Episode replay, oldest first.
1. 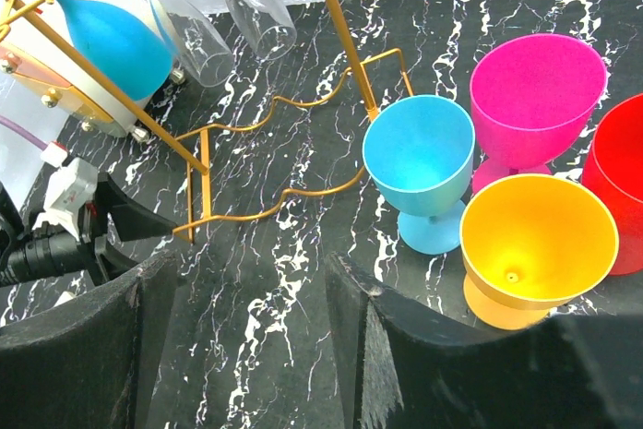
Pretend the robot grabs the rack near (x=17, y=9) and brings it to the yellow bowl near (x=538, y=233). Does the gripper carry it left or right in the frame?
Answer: Right
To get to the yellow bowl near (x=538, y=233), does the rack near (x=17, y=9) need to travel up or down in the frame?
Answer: Down
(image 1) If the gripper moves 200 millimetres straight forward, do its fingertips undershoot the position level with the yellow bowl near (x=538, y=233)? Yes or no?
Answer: No
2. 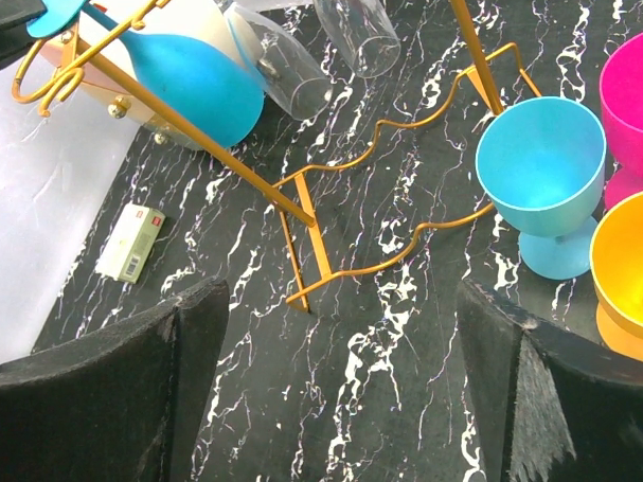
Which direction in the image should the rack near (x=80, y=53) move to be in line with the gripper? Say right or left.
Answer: Right
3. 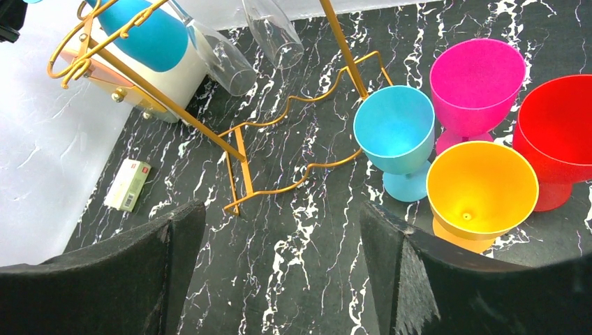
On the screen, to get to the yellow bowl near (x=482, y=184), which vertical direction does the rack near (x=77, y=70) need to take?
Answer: Down
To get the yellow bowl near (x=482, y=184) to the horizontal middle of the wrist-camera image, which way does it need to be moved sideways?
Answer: Left
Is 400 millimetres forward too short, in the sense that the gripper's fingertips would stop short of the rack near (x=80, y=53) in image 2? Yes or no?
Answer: No
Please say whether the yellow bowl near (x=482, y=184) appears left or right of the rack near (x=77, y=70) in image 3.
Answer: Right
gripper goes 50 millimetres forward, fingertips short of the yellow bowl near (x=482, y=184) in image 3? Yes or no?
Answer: Yes
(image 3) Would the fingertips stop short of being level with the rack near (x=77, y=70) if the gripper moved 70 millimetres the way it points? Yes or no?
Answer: Yes
